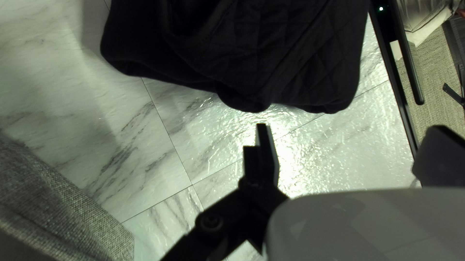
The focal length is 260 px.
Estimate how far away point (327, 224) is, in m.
0.068
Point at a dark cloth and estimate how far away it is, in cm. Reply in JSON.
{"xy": [264, 52], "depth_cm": 19.3}
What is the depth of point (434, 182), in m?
0.131
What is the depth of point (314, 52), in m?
0.220
